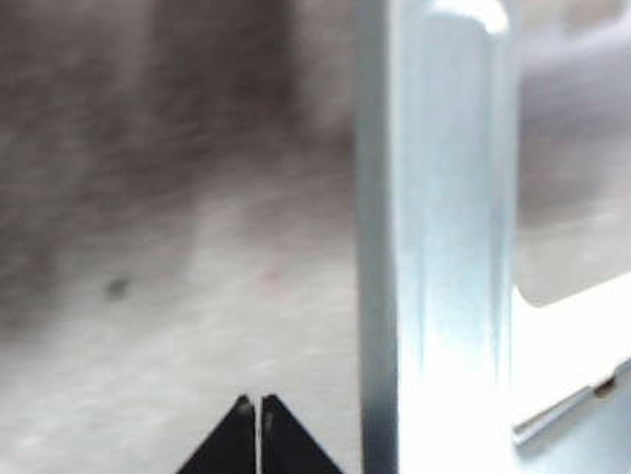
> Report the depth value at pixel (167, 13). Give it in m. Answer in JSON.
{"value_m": 0.128}
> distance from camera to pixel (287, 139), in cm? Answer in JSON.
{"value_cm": 15.8}
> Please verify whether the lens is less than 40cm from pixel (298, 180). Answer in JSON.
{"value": true}
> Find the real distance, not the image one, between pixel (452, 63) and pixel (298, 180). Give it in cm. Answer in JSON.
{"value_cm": 4.3}
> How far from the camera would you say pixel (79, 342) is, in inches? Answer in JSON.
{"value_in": 5.2}
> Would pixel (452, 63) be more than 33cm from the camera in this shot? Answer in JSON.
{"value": false}
